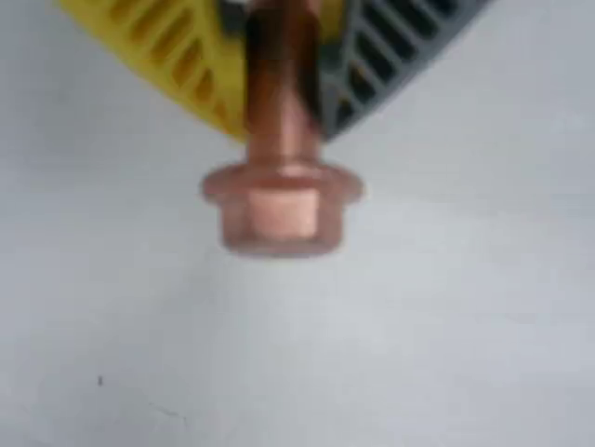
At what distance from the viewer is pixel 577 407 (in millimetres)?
166

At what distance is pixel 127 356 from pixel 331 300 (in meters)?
0.100

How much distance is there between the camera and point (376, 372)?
0.596 feet

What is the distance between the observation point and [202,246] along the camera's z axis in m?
0.220

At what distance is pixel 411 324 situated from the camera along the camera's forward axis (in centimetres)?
19.0

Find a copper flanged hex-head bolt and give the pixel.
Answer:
(282, 199)

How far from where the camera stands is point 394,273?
0.203 meters

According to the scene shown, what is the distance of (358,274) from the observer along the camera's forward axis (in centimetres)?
20.5

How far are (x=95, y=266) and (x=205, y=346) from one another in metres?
0.076

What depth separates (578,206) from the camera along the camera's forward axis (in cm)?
20.6

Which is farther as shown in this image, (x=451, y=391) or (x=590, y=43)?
(x=590, y=43)

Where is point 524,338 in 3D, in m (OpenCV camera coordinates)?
(0.097, 0.050, 0.181)

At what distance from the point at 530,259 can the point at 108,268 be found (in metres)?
0.209

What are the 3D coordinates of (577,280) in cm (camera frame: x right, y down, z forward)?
(12.6, 2.6, 18.9)

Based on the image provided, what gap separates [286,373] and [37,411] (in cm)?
11.6

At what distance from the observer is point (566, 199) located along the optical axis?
0.209 m

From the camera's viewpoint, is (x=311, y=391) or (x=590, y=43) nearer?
(x=311, y=391)
